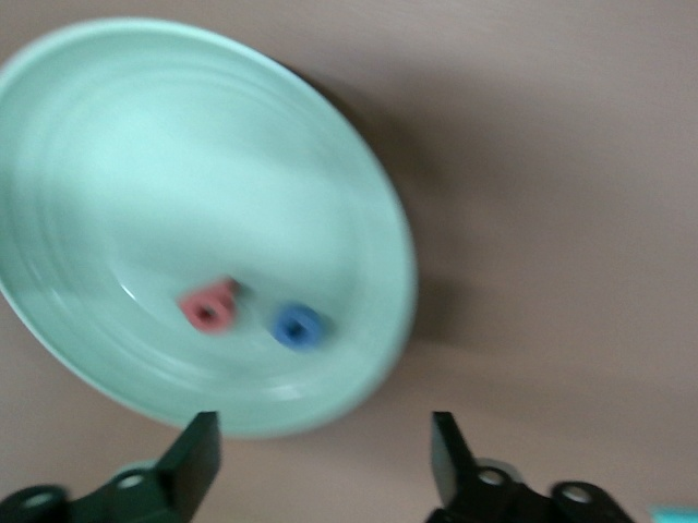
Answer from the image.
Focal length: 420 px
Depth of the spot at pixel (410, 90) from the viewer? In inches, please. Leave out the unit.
6.6
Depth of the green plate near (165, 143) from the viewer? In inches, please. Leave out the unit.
7.3
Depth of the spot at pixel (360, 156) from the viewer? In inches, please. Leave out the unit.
6.5
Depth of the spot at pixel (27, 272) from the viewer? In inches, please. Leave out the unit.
8.2
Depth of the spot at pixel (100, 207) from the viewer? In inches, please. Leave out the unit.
8.0
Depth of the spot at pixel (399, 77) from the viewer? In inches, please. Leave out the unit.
6.6
